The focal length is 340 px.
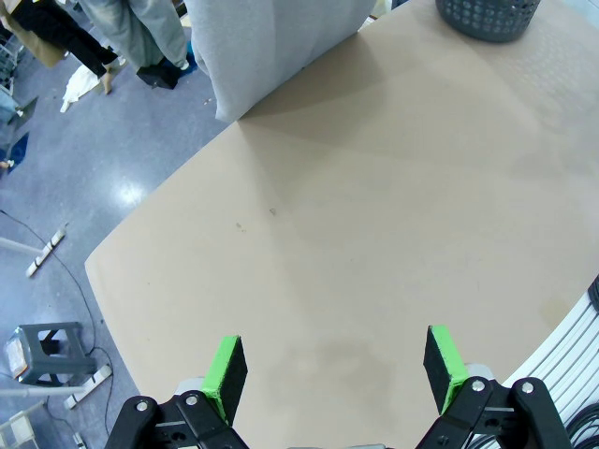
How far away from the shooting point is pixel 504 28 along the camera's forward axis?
1.410 feet

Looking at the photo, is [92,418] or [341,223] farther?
[92,418]

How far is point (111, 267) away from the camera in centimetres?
56.2

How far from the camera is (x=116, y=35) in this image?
1.505 meters

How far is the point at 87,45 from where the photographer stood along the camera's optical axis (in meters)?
1.679

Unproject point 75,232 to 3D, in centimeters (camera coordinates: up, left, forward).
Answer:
(-2.0, 134.8, 174.3)

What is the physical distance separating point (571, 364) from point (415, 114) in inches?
17.92

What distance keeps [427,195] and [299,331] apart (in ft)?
0.847

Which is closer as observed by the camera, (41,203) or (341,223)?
(341,223)

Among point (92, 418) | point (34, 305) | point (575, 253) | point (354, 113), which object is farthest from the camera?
point (34, 305)

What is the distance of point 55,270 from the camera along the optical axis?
5.644 ft

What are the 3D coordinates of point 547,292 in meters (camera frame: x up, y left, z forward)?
(-0.087, -0.342, 0.371)

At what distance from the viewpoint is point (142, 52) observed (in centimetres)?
172.3

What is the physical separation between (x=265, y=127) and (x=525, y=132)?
426 mm

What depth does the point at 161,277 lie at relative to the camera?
1.730 ft

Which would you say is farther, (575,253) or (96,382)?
(96,382)

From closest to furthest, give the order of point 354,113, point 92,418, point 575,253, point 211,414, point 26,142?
point 211,414
point 575,253
point 354,113
point 92,418
point 26,142

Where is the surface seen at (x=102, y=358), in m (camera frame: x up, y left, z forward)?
(-0.682, 1.030, 1.485)

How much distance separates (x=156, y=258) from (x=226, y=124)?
49.42 inches

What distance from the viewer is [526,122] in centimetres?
43.3

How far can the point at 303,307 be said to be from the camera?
17.98 inches

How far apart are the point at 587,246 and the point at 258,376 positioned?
52.0cm

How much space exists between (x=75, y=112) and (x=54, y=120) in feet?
0.952
